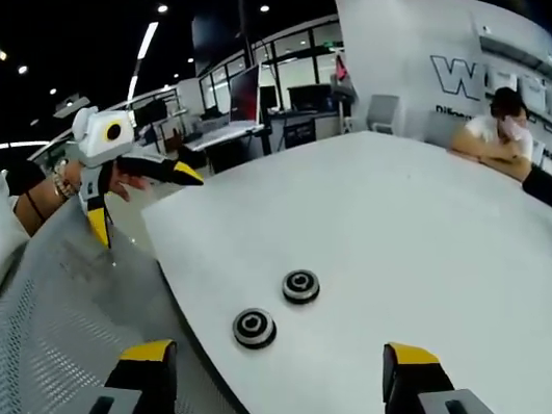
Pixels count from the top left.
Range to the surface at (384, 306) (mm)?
Around 210 mm
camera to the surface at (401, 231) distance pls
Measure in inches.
Around 12.8 in
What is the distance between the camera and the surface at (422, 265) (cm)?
Around 25.1 cm
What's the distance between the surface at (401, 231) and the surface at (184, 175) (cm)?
Around 34.9 cm
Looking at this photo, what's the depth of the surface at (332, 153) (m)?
Around 0.760 m
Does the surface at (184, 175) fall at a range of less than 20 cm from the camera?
No
